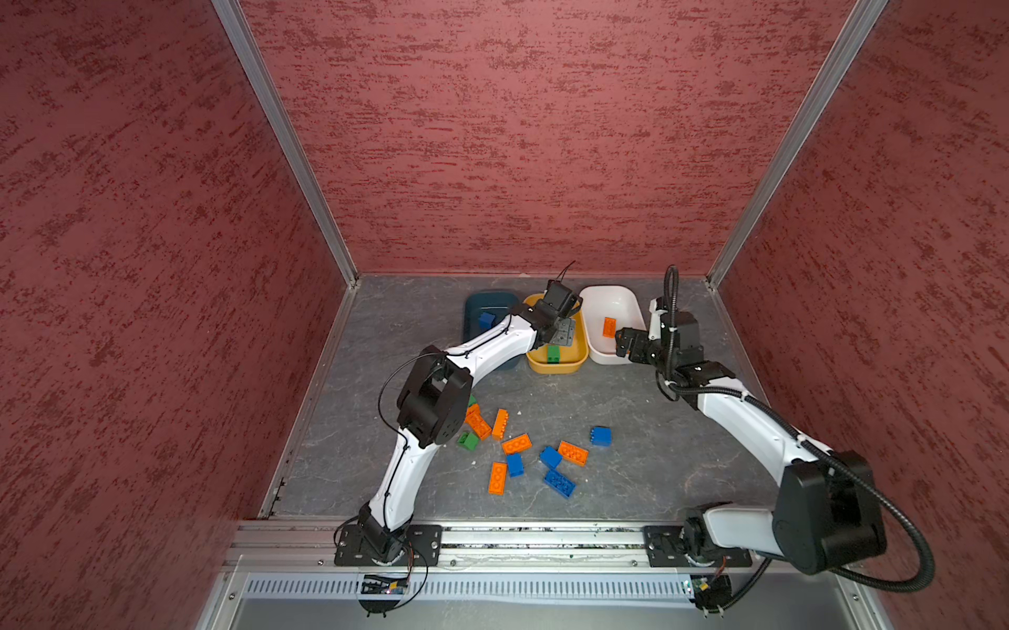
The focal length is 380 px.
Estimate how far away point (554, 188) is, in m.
1.01
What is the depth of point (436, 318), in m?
1.13
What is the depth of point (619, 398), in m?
0.97
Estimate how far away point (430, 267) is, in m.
1.25
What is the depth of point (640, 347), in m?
0.79
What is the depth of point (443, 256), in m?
1.22
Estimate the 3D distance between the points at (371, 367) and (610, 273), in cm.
79.6
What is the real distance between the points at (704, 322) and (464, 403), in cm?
85.2
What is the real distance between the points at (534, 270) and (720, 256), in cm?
58.7
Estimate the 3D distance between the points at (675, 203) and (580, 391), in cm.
57.9
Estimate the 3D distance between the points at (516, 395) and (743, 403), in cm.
54.5
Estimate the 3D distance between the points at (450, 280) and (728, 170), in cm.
84.4
